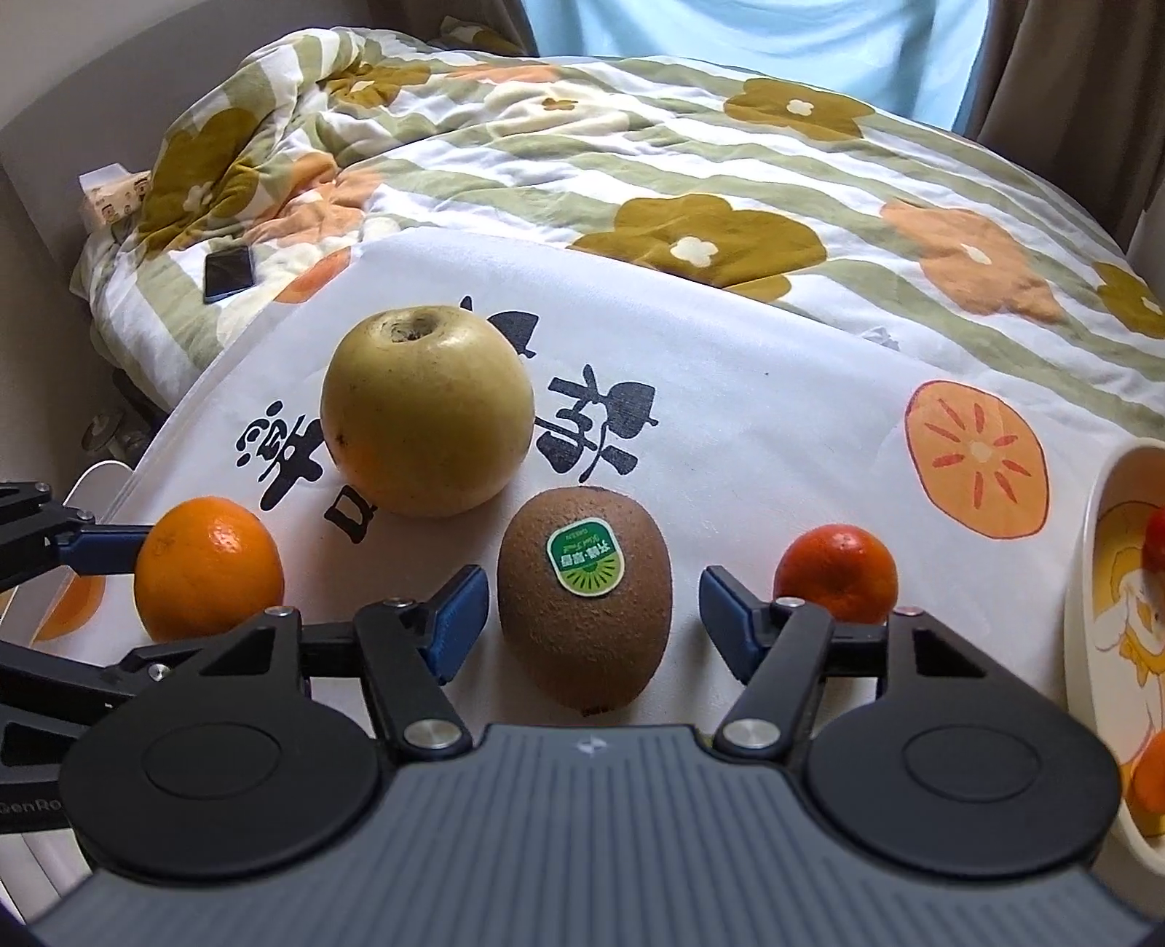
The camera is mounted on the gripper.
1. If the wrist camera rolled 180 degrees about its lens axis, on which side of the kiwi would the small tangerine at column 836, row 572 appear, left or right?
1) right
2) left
2
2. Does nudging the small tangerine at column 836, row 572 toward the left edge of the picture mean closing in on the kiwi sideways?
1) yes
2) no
1
